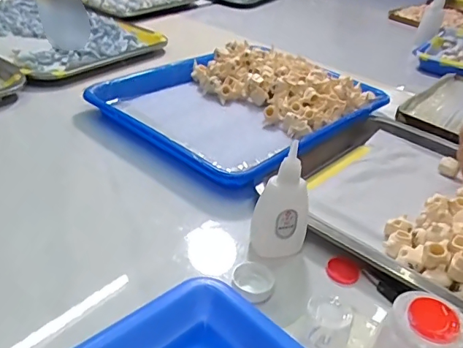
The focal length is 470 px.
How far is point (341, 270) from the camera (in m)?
0.36
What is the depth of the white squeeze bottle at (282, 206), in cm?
36.3
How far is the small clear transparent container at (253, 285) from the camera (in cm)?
34.2
